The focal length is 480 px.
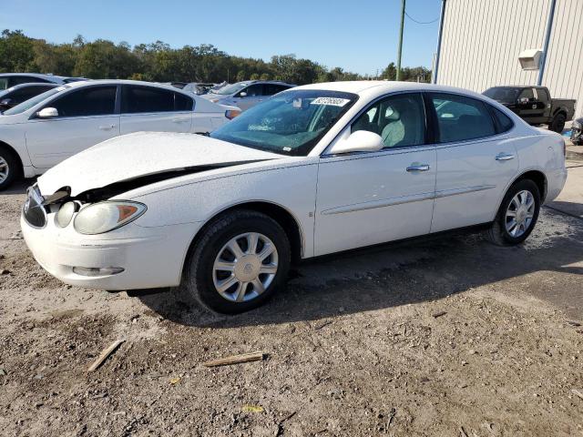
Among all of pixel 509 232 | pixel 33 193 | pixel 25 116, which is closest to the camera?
pixel 33 193

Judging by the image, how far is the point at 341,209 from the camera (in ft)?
11.7

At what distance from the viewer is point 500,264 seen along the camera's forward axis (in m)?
4.57

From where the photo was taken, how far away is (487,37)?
23.6 m

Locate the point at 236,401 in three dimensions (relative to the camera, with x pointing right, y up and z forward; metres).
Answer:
(-0.28, -0.94, 2.47)

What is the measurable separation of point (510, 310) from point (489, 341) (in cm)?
57

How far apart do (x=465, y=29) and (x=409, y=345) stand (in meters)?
25.2

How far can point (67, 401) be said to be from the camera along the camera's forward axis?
243cm

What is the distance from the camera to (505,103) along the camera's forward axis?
1628 cm

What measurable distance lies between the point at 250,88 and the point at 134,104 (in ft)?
32.0

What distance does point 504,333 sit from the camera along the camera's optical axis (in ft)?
10.7

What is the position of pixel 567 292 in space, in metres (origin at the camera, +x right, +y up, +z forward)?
(2.27, -0.61, 3.98)

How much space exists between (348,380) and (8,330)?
218cm

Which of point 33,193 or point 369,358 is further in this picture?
point 33,193

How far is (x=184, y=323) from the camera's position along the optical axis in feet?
10.7

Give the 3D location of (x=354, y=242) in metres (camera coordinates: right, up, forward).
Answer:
(0.49, -0.19, 3.76)

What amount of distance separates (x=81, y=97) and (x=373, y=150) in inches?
205

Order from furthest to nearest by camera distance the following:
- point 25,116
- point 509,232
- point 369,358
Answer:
point 25,116 → point 509,232 → point 369,358

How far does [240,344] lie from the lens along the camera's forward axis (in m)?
3.01

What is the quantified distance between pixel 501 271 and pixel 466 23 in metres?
23.7

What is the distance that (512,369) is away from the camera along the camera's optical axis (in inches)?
112

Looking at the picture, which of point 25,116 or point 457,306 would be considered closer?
point 457,306

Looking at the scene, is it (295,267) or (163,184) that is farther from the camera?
(295,267)
